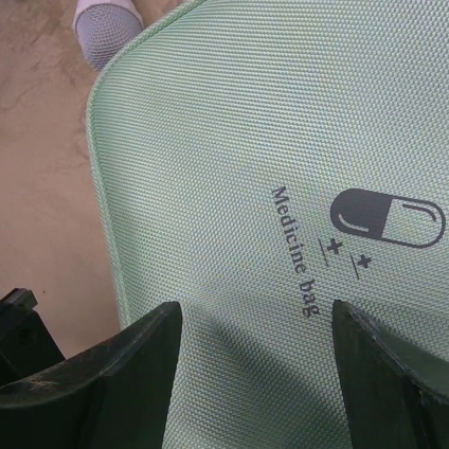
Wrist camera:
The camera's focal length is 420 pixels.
The length of the pill logo at (x=369, y=214) is about 4 cm.
The picture puts the pill logo at (x=369, y=214) at a depth of 15 cm.
